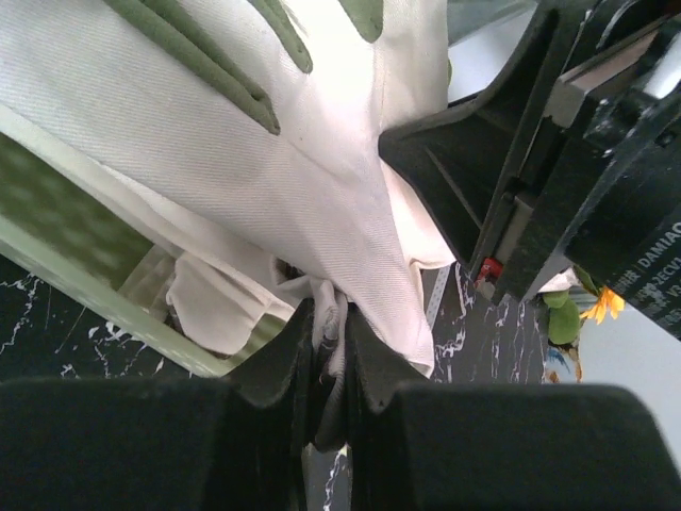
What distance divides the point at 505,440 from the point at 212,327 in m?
0.157

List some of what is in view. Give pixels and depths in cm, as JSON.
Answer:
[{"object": "glove", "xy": [245, 160], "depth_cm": 12.9}]

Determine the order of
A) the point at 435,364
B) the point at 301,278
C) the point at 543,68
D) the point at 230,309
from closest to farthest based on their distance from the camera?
1. the point at 543,68
2. the point at 301,278
3. the point at 230,309
4. the point at 435,364

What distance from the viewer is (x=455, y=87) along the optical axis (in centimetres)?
46.1

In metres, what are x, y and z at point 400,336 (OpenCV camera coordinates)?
(0.026, 0.030, 0.162)

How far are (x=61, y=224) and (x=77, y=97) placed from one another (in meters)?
0.125

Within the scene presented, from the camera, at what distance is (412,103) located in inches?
6.50

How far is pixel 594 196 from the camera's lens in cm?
9.9

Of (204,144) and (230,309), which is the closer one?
(204,144)

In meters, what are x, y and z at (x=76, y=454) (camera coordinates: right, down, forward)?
(-0.019, 0.014, 0.031)

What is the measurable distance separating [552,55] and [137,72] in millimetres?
102

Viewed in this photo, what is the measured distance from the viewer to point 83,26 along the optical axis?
0.098 meters

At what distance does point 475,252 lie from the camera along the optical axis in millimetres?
151

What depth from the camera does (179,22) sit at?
0.110 m

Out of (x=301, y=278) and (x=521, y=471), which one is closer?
(x=521, y=471)

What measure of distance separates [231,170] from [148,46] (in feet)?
0.127

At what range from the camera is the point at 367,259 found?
145 millimetres

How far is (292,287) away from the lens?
0.151 m
